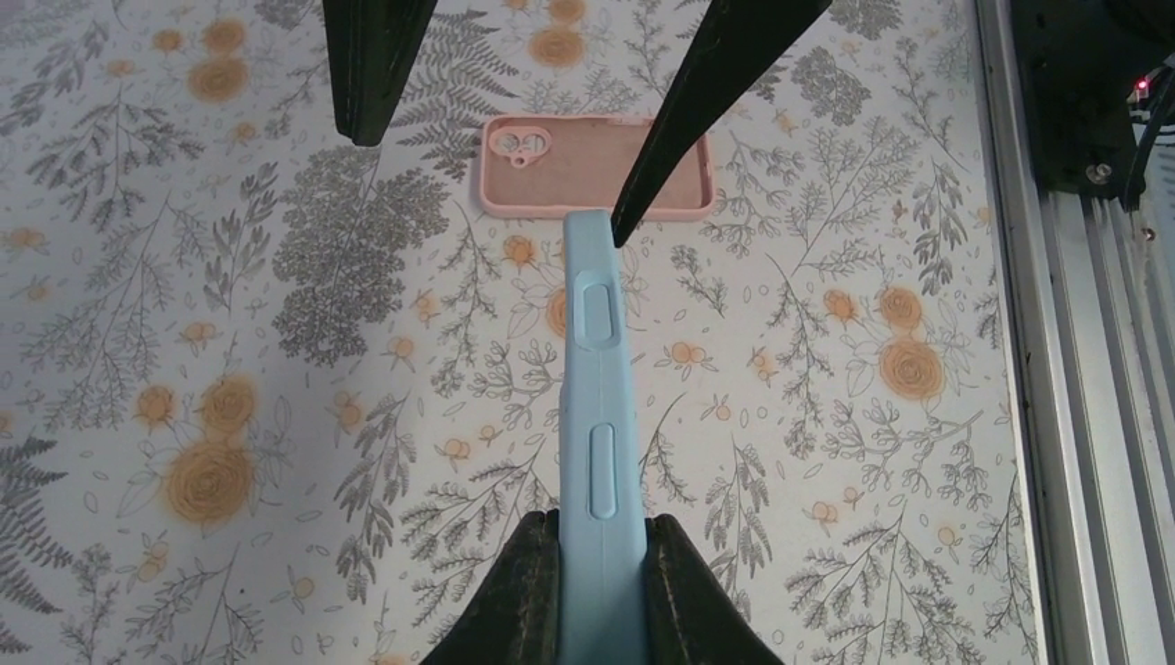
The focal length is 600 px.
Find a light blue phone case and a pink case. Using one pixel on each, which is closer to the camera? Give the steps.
Light blue phone case: pixel (602, 506), depth ~ 8.5 cm
Pink case: pixel (556, 158), depth ~ 40.3 cm
Compare the depths: 8.5 < 40.3
Closer to the camera: light blue phone case
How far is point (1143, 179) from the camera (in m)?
0.409
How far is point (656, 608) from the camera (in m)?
0.067
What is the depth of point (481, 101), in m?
0.420
